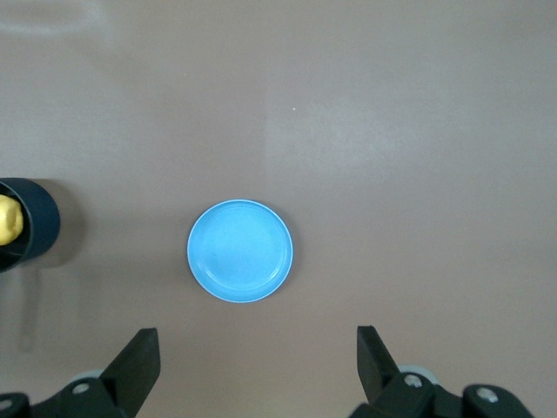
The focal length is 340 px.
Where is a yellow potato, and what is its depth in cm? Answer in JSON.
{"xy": [10, 208], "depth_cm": 59.5}
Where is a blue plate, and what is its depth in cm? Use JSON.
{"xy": [240, 252], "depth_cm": 65.3}
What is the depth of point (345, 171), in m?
0.640
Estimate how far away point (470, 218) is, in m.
0.646
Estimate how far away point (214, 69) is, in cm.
62.2
